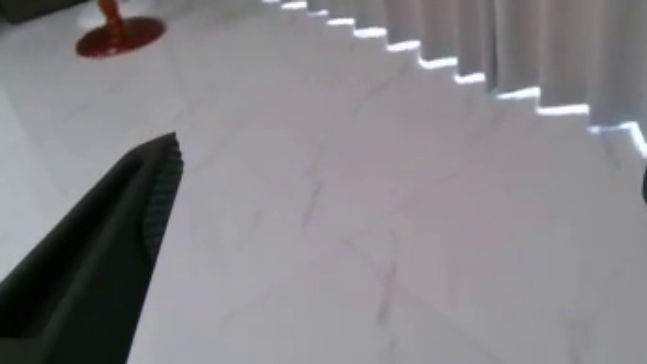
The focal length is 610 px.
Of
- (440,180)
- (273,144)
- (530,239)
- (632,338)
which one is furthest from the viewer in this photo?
(273,144)

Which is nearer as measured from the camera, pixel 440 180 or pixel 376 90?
pixel 440 180

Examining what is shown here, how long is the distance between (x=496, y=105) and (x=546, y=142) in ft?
0.783

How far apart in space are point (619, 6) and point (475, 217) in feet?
2.076

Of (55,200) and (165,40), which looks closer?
(55,200)

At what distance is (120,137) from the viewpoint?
2.021 m

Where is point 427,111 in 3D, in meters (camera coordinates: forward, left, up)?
(1.844, -0.319, 0.216)

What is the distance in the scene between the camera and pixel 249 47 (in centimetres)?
241.7

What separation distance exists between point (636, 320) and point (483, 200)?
46.1 cm

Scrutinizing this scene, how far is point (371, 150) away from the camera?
1735 millimetres

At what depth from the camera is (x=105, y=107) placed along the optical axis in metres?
2.223

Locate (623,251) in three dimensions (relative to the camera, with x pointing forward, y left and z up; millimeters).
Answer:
(1291, -658, -153)

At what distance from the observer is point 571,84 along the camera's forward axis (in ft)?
5.513

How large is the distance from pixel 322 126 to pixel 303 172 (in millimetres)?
235

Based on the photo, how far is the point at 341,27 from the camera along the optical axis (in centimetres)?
243.3

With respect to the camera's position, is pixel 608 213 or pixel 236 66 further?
pixel 236 66

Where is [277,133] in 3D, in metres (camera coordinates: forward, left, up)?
(1.890, 0.138, 0.149)

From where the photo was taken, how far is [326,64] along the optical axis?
7.234 ft

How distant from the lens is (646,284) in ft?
3.974

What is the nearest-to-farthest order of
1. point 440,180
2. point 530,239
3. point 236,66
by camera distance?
point 530,239 < point 440,180 < point 236,66

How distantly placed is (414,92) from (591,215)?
2.444ft

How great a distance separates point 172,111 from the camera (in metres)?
2.112

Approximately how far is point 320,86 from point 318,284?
0.900 meters
